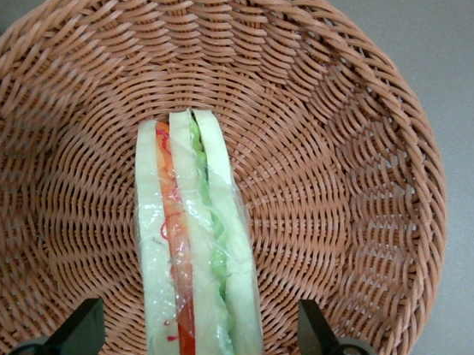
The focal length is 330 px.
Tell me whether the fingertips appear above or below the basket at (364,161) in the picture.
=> below
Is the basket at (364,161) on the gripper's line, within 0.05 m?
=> no
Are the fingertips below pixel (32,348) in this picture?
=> no
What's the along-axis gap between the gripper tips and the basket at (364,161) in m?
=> approx. 0.052 m
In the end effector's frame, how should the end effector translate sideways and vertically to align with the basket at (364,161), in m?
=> right: 0.096 m and up: 0.069 m
